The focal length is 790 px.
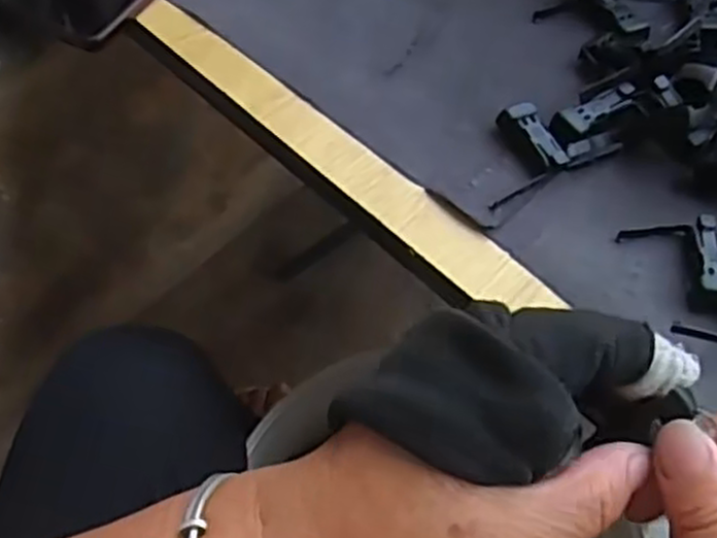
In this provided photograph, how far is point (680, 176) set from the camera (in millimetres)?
419

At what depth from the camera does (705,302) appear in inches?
15.03

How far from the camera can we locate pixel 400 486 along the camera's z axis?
21.3cm

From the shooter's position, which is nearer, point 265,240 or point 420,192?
point 420,192

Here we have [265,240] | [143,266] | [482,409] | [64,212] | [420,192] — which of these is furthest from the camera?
[265,240]

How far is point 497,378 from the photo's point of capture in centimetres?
21.2

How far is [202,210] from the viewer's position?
0.891 meters

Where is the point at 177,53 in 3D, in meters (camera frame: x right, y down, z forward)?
(-0.107, -0.128, 0.463)

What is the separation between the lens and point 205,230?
0.915 metres

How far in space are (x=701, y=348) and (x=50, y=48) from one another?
49.3cm

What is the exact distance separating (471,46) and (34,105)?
1.168 ft

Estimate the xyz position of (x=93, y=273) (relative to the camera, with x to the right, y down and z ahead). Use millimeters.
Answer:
(-276, 5, 824)

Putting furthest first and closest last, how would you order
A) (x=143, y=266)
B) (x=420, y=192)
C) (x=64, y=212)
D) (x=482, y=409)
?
(x=143, y=266)
(x=64, y=212)
(x=420, y=192)
(x=482, y=409)

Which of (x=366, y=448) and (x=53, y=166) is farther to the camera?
(x=53, y=166)

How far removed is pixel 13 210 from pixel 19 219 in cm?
1.5

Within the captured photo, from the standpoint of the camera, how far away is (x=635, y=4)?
0.493m

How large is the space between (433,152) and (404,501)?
0.821ft

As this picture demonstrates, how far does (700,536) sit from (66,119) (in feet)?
1.931

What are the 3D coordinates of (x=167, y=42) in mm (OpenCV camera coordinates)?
(-113, -134, 465)

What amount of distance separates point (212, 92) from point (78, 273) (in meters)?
0.423

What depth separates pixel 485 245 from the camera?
399mm

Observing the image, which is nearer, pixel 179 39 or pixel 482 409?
pixel 482 409

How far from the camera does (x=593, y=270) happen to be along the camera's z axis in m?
0.394
